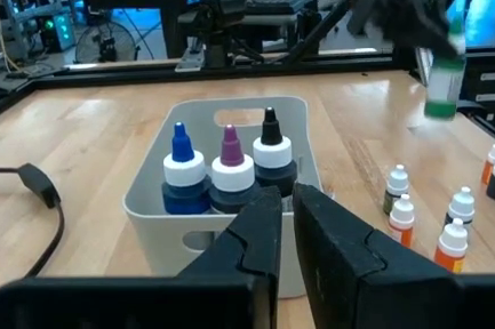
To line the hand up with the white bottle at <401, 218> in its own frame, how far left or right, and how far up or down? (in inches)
right 4.3, down 4.3
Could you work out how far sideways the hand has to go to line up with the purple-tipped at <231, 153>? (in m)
left 0.022
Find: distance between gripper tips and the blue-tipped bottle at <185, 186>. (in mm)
150
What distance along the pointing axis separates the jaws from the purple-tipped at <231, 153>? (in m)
0.124
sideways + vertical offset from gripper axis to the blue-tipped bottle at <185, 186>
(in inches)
left 2.1, down 2.6
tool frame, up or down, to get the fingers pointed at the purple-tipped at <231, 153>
down
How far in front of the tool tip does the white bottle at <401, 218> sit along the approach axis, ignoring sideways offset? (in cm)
15.3
